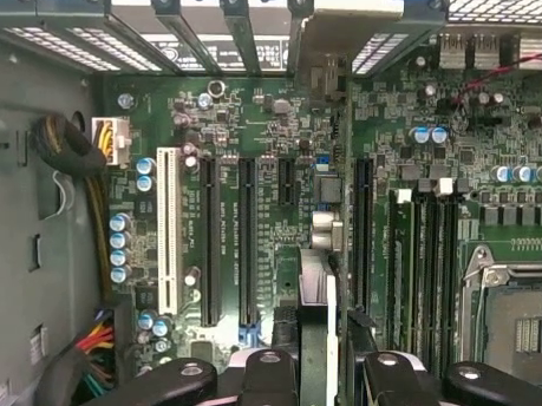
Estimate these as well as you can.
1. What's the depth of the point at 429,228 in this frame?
Approx. 25 centimeters.
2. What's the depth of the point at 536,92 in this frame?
Approx. 24 centimeters.
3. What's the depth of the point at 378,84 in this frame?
Approx. 24 centimeters.
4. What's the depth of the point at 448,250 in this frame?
Approx. 25 centimeters.
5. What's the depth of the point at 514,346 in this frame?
Approx. 26 centimeters.
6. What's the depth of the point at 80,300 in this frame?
Approx. 24 centimeters.
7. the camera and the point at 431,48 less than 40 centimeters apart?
Yes.
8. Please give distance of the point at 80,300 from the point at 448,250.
Approx. 19 centimeters.
